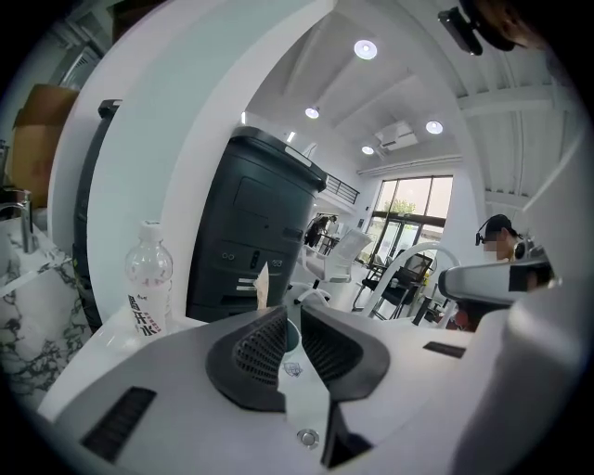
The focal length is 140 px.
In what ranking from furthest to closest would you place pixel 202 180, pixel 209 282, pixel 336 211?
pixel 336 211
pixel 209 282
pixel 202 180

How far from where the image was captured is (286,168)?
0.527 metres

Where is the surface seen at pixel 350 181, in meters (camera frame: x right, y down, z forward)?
(2.554, -2.610, 5.935)

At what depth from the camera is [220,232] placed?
0.474 meters

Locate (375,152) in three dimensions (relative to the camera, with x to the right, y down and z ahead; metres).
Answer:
(3.354, -3.562, 4.831)

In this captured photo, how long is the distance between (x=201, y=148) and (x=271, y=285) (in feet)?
1.991

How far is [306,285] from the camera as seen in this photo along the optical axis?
1.606 metres

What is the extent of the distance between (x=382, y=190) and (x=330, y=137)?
319.4 cm

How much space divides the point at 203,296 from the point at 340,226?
6.740 m

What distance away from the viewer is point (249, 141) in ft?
1.366

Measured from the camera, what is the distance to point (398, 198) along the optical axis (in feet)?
15.684

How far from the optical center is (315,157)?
530.3 cm

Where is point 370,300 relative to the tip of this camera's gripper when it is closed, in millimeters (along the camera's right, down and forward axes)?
(131, 60, 115)

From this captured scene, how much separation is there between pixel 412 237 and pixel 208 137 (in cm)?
584.4

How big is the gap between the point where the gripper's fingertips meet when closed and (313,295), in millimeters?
1507

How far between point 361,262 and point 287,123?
6.425m

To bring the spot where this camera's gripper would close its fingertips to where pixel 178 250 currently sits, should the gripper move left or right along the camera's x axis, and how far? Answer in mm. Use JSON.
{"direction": "left", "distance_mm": 293}

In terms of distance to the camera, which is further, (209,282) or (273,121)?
(273,121)

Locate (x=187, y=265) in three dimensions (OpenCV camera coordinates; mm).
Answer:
(-342, 89, 382)

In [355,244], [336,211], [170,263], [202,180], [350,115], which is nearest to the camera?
[170,263]

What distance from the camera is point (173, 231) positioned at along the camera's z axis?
0.764 feet

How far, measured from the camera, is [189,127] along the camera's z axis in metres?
0.157

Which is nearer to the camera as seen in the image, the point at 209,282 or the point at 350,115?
the point at 209,282

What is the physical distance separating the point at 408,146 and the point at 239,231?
634.1 cm

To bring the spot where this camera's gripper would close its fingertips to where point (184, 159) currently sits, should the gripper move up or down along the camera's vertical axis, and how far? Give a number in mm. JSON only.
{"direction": "up", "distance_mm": 188}

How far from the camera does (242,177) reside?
460mm

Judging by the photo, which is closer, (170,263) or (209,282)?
(170,263)
